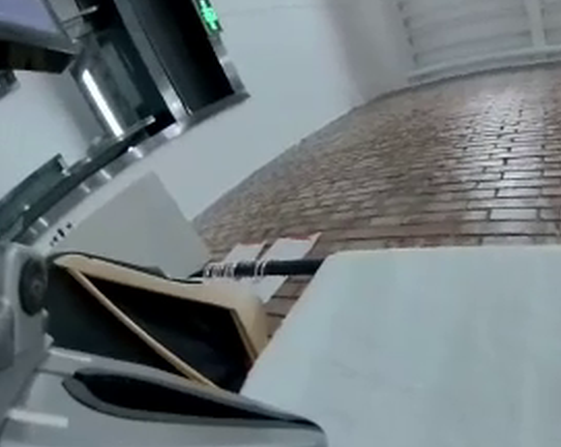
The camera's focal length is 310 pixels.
between the point at [406, 361] and the point at [282, 431] which is further from camera
A) the point at [282, 431] B) the point at [406, 361]

B)

Relative to the camera, is the point at [551, 274] farther off than the point at [317, 323]?
A) No B) Yes

A)

Need to know the nearer one: the point at [303, 50] or the point at [299, 338].
A) the point at [299, 338] B) the point at [303, 50]

A)

Say the depth of the point at [460, 98].
A) 80.2 inches B) 139.0 inches

A)

Straight-line distance, the point at [460, 98] to the point at [303, 50]?
A) 37.8 inches B) 21.3 inches C) 118.9 inches D) 67.0 inches

D)

